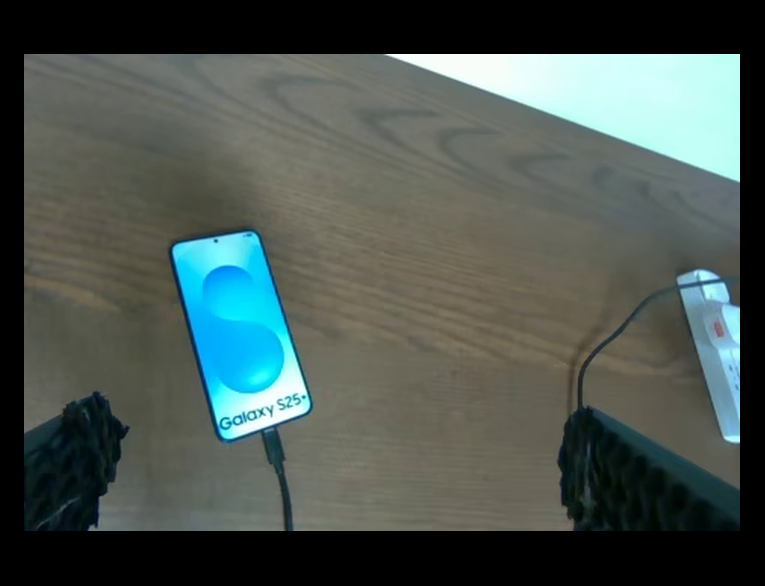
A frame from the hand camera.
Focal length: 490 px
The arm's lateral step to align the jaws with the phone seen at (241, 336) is 75 mm to the left.
